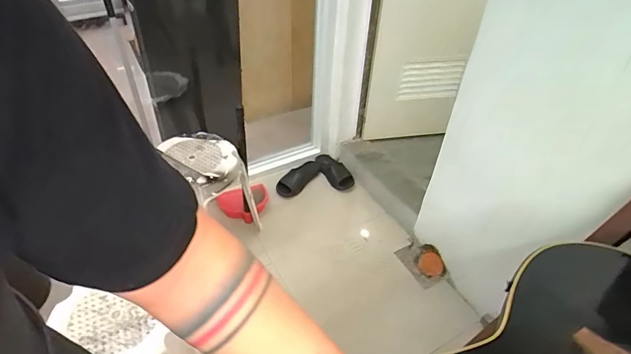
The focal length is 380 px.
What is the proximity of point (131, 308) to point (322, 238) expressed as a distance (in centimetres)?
86.8

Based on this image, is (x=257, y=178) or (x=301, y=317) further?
(x=257, y=178)

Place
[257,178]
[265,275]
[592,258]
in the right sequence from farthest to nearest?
[257,178], [592,258], [265,275]

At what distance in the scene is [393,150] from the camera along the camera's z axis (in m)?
1.823

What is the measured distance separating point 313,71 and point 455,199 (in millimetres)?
1189

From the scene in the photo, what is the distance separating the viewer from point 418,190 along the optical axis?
1.652 meters

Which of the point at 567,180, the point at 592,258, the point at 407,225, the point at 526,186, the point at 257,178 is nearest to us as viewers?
the point at 592,258

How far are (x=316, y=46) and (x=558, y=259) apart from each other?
184.7 cm

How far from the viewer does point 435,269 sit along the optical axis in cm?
151.1

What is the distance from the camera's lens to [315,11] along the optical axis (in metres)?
2.113

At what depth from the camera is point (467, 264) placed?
135.4 centimetres

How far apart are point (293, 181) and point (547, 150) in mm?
1076

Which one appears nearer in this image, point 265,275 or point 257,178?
point 265,275

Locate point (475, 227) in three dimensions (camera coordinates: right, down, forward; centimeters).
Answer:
(56.5, 18.0, 135.1)

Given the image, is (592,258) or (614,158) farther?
(614,158)

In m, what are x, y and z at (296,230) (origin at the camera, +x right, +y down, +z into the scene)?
(-0.084, 0.236, 1.691)

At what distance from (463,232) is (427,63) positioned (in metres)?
0.740

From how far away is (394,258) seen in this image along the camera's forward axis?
1544mm

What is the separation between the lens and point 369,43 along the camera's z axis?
168.9 centimetres

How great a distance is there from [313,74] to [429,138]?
0.810 m

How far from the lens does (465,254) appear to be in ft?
4.506

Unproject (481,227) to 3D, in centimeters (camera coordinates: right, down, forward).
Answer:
(57.4, 17.6, 132.5)

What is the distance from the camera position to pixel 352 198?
180.2 cm
